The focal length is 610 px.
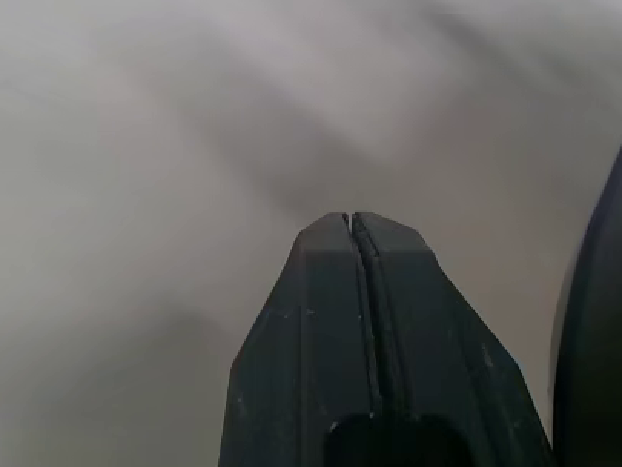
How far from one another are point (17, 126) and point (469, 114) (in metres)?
0.14

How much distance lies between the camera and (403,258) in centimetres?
7.6

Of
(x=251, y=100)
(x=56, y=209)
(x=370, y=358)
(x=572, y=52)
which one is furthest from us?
(x=572, y=52)

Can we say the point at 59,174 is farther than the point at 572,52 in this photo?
No

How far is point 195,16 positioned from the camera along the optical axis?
180 mm

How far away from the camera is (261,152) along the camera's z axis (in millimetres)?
156

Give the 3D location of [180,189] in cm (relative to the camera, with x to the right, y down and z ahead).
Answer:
(-3.1, -1.0, 14.1)

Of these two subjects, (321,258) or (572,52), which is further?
(572,52)

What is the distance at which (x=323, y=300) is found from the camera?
0.229 ft

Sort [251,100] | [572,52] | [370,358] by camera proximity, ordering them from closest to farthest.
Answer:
[370,358] → [251,100] → [572,52]

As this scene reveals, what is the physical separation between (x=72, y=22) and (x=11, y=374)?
0.10 metres

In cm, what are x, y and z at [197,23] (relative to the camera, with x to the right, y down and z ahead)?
(-3.4, -6.3, 17.8)

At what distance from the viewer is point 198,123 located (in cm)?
15.5

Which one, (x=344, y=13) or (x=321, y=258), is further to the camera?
(x=344, y=13)

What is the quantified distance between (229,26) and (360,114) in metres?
0.05

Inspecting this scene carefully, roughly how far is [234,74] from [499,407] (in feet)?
0.43

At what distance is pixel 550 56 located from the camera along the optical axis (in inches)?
9.57

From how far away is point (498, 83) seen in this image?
0.711 ft

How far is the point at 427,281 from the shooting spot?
0.238ft

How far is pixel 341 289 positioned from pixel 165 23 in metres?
0.13

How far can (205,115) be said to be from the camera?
15.7cm

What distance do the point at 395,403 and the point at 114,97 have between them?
4.65 inches

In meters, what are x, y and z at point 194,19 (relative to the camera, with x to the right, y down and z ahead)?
(-0.036, -0.065, 0.179)
